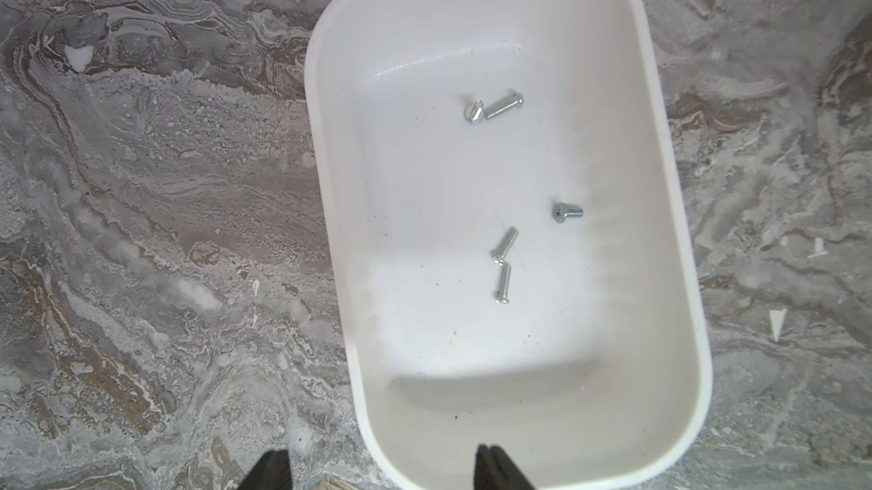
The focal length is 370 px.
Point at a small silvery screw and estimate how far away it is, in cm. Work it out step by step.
Location: (506, 266)
Endpoints: (501, 303), (504, 263)
Span in the image = sqrt((504 - 501)^2 + (303 - 263)^2) = 40 px
Physical span ≈ 2.3 cm
Distance from the camera = focal length * physical span / span in the image = 370 * 2.3 / 40 = 21.3 cm
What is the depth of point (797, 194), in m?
0.219
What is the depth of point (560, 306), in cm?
22.4
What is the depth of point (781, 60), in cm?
22.1
